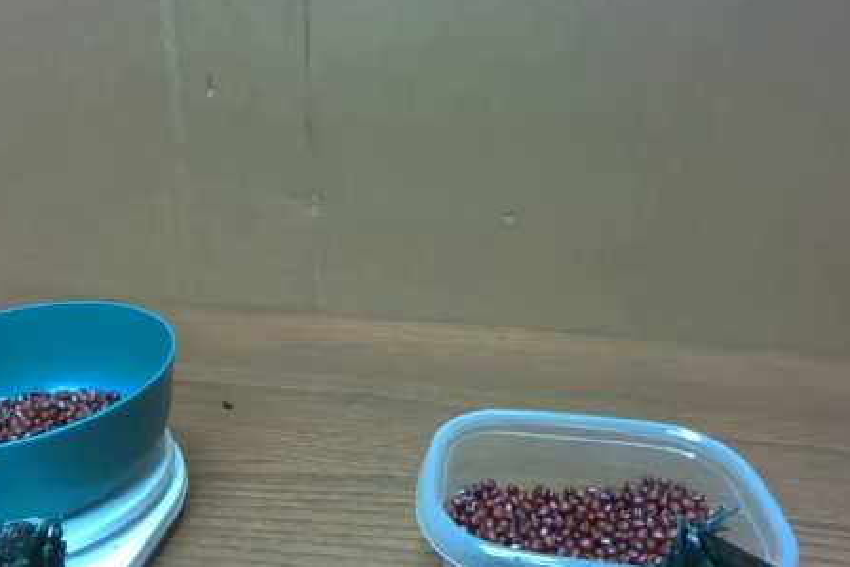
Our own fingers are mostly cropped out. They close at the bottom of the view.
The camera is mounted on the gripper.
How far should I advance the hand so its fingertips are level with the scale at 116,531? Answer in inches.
7.0 inches
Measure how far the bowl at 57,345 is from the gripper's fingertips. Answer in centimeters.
37.8 centimeters
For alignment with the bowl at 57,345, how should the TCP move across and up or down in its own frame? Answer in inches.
left by 8.2 inches, then down by 4.3 inches
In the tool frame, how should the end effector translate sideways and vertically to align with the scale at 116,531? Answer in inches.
left by 5.2 inches, then down by 6.3 inches
